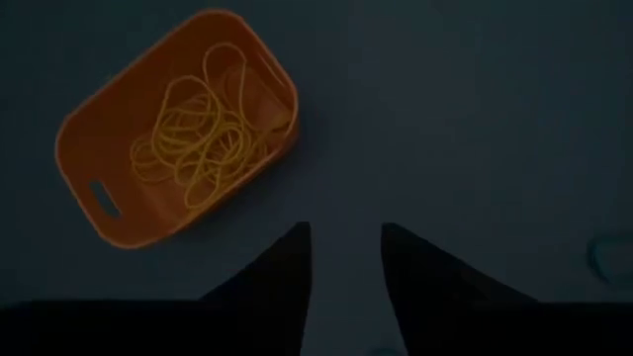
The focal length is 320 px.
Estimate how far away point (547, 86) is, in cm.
23.5
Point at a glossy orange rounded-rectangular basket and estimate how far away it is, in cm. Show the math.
Pixel: (113, 119)
Edges: (126, 68), (228, 197)
Apparent span = √((228 − 126)² + (197 − 68)²) = 164 px
Actual span ≈ 10.8 cm
Distance from the camera = focal length × actual span / apparent span = 320 × 10.8 / 164 = 21.1 cm
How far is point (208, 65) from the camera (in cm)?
23.7
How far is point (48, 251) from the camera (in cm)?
26.9
